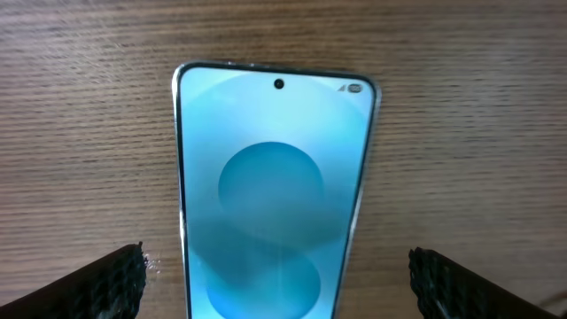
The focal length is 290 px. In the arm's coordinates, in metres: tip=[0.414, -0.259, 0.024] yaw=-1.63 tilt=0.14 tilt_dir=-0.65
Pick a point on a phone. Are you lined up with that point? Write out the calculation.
Phone: at (275, 123)
Going straight down, the gripper lands at: (276, 221)
Gap right in the image ≈ 0.000 m
Gap up in the image ≈ 0.041 m
Image right, in the arm's axes = (cos(yaw), sin(yaw)) = (cos(-1.63), sin(-1.63)) = (-0.059, -0.998)
Image up, in the arm's axes = (-sin(yaw), cos(yaw)) = (0.998, -0.059)
Move = gap right × image right + gap up × image up = 0.000 × (-0.059, -0.998) + 0.041 × (0.998, -0.059) = (0.041, -0.002) m
Target = tip + move = (0.414, -0.259) + (0.041, -0.002) = (0.455, -0.261) m
Distance to move = √(0.041² + (-0.002)²) = 0.041 m
Lined up (within 0.02 m)? 0.041 ≥ 0.02, so no
